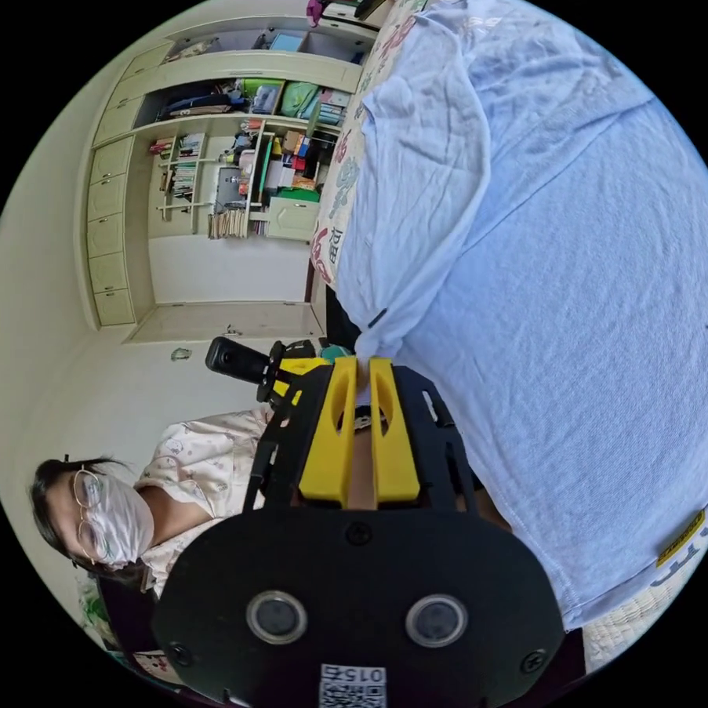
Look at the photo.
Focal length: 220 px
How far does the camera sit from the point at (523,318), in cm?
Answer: 21.4 cm
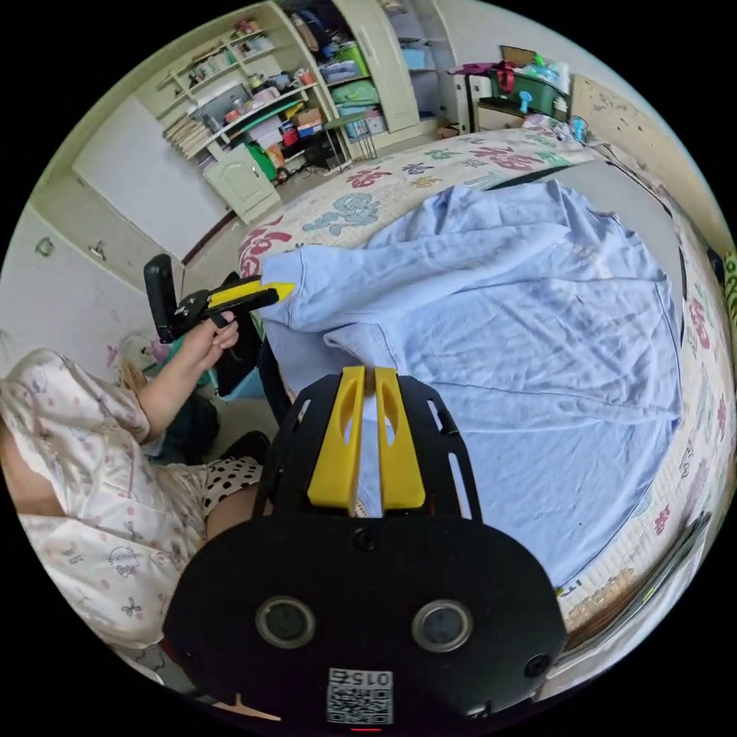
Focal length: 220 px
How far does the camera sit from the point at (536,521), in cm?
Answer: 27.8 cm
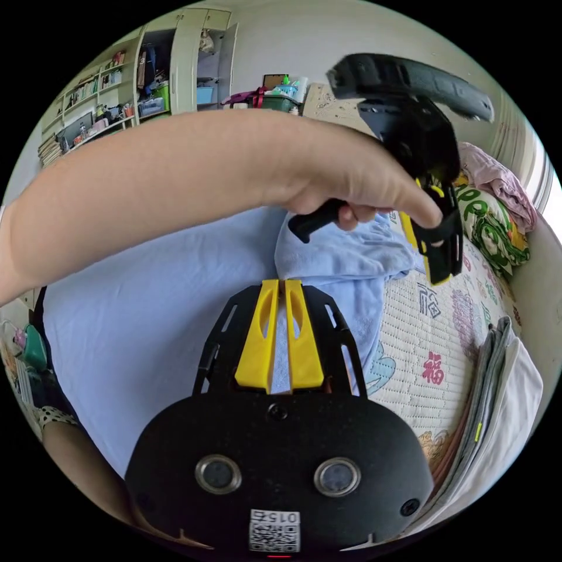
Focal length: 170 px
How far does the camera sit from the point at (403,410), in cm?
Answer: 26.5 cm
